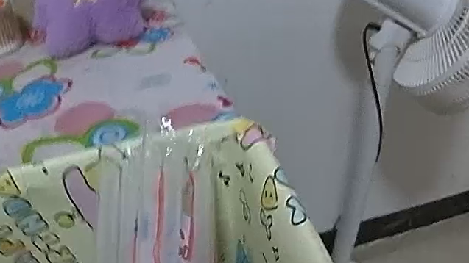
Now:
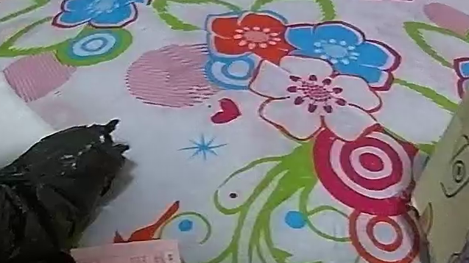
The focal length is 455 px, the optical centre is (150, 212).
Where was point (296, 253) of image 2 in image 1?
out of view
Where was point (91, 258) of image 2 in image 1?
out of view
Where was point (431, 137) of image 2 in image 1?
out of view
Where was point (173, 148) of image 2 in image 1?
out of view
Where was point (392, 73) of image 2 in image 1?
out of view
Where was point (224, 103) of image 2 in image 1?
out of view
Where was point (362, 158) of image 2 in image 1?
out of view
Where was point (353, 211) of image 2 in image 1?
out of view
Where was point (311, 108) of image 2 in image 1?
out of view
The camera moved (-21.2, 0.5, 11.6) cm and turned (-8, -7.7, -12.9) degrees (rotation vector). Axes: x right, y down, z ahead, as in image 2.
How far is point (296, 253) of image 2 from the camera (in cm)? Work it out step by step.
In image 1: out of view, so can't triangulate
Depth by eye ≈ 16.0 cm
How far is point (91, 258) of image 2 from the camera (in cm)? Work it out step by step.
In image 1: out of view, so can't triangulate
Depth by eye ≈ 16.1 cm
